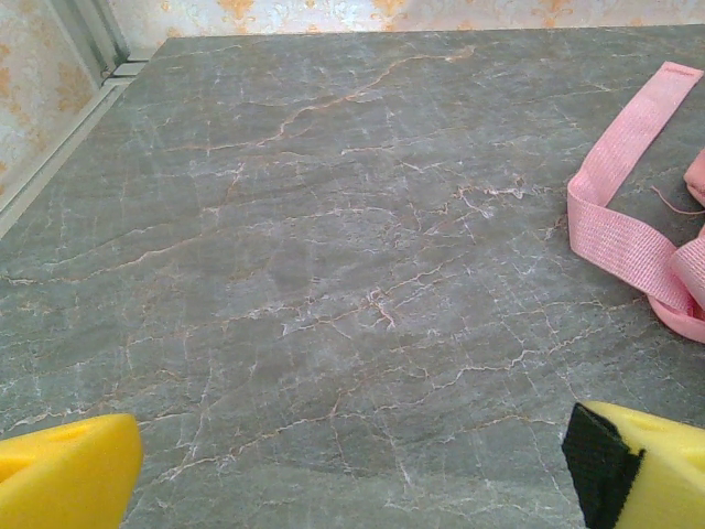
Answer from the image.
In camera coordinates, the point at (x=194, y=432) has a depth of 0.17 meters.
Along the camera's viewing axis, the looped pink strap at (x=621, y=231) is 0.19 meters out.
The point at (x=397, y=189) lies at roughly 0.25 meters from the camera.
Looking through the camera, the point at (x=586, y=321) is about 0.19 meters away.
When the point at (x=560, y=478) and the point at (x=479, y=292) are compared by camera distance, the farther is the point at (x=479, y=292).
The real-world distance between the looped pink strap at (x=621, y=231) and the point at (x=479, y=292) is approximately 0.07 meters.
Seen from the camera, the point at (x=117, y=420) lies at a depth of 0.09 meters.
